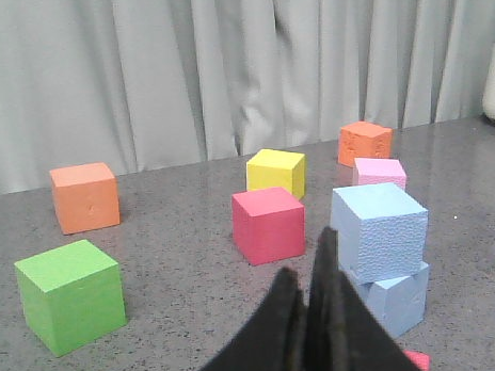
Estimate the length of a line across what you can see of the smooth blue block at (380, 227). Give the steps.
True size ≈ 8.2 cm
Edge pixels: (376, 184), (386, 279)
Size in the image = √((386 − 376)² + (279 − 184)²) = 96 px
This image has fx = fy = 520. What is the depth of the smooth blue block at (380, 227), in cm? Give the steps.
Depth = focal length × true size ÷ size in the image = 520 × 8.2 ÷ 96 = 44.4 cm
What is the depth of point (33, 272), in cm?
42.2
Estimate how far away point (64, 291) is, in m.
0.408
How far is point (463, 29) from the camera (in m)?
1.044
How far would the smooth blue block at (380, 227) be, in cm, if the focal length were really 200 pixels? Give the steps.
Depth = focal length × true size ÷ size in the image = 200 × 8.2 ÷ 96 = 17.1 cm
